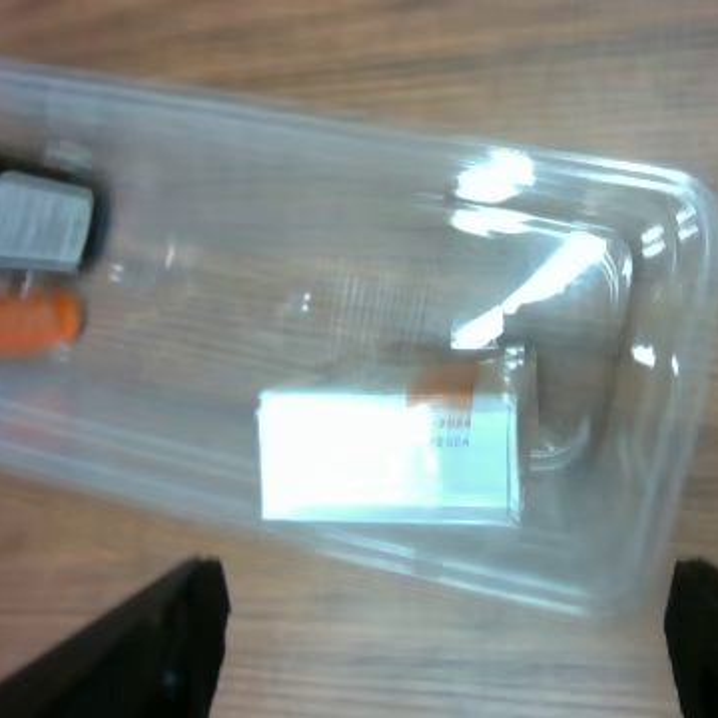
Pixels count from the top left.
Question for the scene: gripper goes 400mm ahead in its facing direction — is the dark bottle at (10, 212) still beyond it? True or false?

false

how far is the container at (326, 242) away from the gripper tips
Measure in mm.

about 229mm

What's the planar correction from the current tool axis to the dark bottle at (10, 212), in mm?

175mm left / 16mm up

